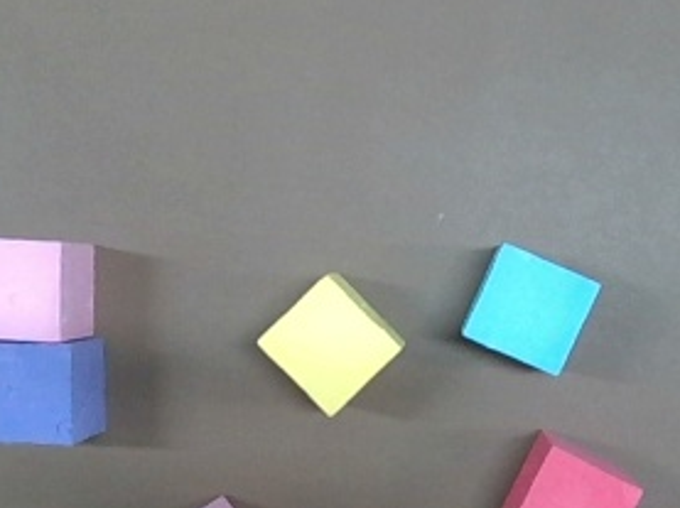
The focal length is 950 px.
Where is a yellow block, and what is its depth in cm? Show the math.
Position in the image: (332, 342)
Endpoints: (295, 379), (369, 305)
Span in pixels = sqrt((369 - 295)**2 + (379 - 305)**2) = 105 px
Real span ~ 6.1 cm
Distance from the camera = focal length * real span / span in pixels = 950 * 6.1 / 105 = 55.2 cm
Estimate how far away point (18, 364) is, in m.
0.567
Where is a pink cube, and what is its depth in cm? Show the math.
Position in the image: (28, 288)
Endpoints: (28, 241), (28, 339)
Span in pixels = 339 - 241 = 98 px
Real span ~ 5.8 cm
Distance from the camera = focal length * real span / span in pixels = 950 * 5.8 / 98 = 56.2 cm
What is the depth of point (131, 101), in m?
0.605
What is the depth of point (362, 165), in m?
0.601
